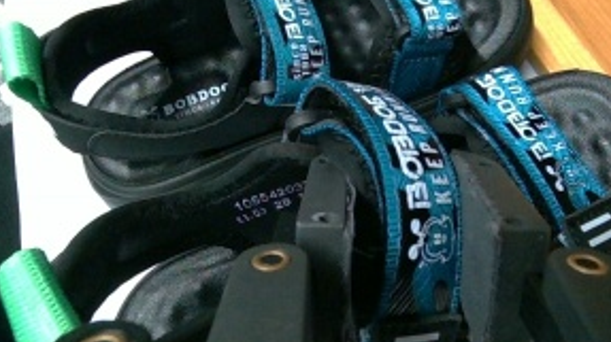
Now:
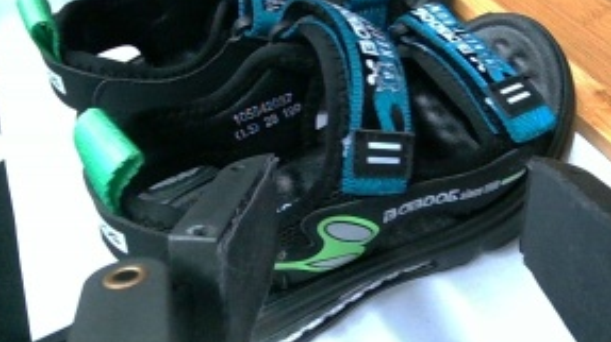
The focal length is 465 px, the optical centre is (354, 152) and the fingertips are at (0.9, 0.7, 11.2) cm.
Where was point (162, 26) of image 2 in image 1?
[182, 30]
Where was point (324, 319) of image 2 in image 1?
out of view
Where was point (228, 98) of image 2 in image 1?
[229, 188]
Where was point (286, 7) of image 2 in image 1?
[312, 87]
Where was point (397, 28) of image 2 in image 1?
[453, 98]
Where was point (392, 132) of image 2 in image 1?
[432, 319]
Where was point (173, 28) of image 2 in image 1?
[192, 33]
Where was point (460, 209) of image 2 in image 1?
out of view
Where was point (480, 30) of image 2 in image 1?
[559, 90]
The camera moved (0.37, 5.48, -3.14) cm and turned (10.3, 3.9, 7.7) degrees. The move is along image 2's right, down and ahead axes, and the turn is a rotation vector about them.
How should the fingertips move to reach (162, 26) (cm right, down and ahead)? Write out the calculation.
Same point in image 1: (182, 30)
Lens distortion: small
Without the rotation = (182, 30) rotated by (-10.3, -3.9, -7.7) degrees = (141, 140)
Parallax in y = 140 - 26 = 114 px
Pixels from centre = 140 - 152 = -12 px
Depth = (focal length * move down - pixels from centre * move ahead) / parallax = (465 * 5.48 - (-12) * (-3.14)) / 114 = (2548.2 - 37.68) / 114 = 2510.52 / 114 = 22.0 cm
Right of the camera = (x - centre x) * depth / focal length = (162 - 354) * 22.0 / 465 = -9.1 cm
Down from the camera = (y - centre y) * depth / focal length = (26 - 152) * 22.0 / 465 = -6.0 cm
Offset = (right, down, depth) - fingertips = (-9.1, -6.0, 22.0) - (0.9, 0.7, 11.2) = (-10.0, -6.7, 10.8) cm
Would the fingertips close on that exact spot? no
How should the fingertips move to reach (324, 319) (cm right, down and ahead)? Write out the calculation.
Same point in image 1: out of view, so can't triangulate
Estimated depth: about 16.4 cm
Right of the camera = (x - centre x) * depth / focal length = (324 - 354) * 16.4 / 465 = -1.1 cm
Down from the camera = (y - centre y) * depth / focal length = (319 - 152) * 16.4 / 465 = 5.9 cm
Offset = (right, down, depth) - fingertips = (-1.1, 5.9, 16.4) - (0.9, 0.7, 11.2) = (-2.0, 5.2, 5.2) cm
Would the fingertips close on that exact spot? no
